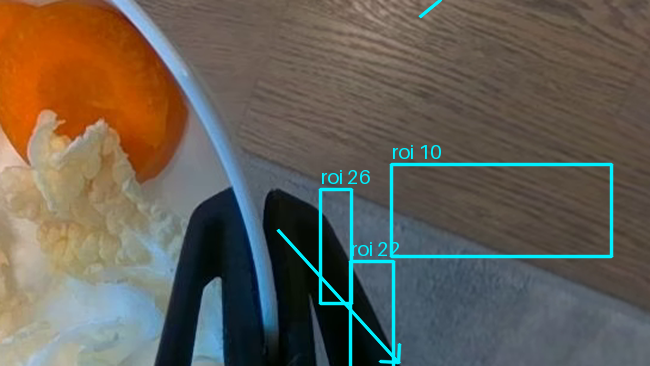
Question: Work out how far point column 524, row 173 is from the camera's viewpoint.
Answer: approx. 28.9 inches

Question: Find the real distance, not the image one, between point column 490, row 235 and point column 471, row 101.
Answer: approx. 4.9 inches

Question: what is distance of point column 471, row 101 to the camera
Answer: approx. 28.5 inches

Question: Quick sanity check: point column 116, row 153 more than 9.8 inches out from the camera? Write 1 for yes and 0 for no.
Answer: 0

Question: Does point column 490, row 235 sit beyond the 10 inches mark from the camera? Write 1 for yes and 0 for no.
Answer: 1

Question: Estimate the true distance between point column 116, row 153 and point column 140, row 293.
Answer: approx. 1.0 inches

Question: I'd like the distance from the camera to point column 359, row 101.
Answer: approx. 28.2 inches

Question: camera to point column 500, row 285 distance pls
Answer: approx. 29.2 inches

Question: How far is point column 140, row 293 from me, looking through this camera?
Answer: approx. 5.2 inches

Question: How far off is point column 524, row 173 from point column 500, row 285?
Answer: approx. 4.1 inches

